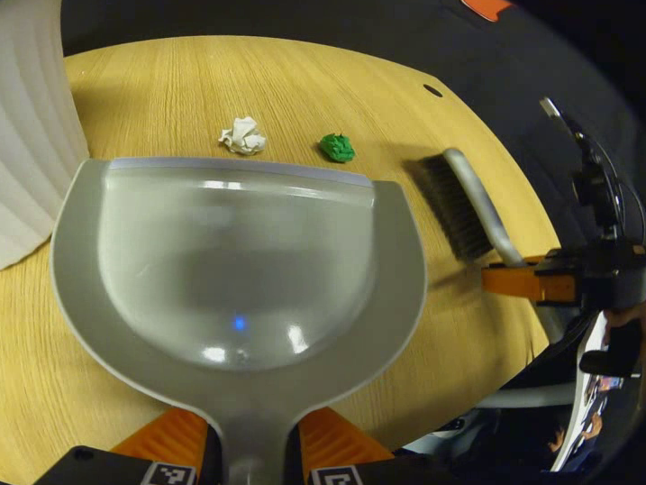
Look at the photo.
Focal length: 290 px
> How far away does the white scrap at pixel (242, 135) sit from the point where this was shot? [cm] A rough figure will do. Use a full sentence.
The white scrap at pixel (242, 135) has a depth from the camera of 24 centimeters.
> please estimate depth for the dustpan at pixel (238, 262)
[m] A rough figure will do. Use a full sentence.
The z-distance from the camera to the dustpan at pixel (238, 262) is 0.16 meters.
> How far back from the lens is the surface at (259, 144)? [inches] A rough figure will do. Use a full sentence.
Measured from the camera, the surface at (259, 144) is 10 inches away.
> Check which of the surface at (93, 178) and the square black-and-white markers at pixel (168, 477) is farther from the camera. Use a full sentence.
Ranking the surface at (93, 178) and the square black-and-white markers at pixel (168, 477) by depth, the farther comes out as the surface at (93, 178).
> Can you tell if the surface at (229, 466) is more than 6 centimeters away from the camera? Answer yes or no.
yes
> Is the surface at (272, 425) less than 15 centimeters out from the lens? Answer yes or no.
yes
